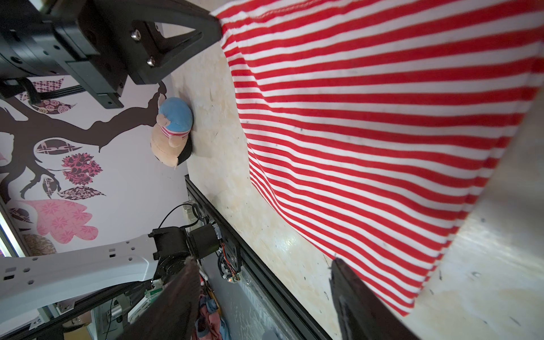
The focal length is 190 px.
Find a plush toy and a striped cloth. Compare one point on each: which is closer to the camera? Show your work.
Plush toy: pixel (170, 130), depth ≈ 43.7 cm
Striped cloth: pixel (386, 92), depth ≈ 11.4 cm
Compare the depths: 11.4 < 43.7
Closer: striped cloth
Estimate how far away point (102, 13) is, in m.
0.133
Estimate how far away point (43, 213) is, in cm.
51.7
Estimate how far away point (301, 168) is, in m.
0.185
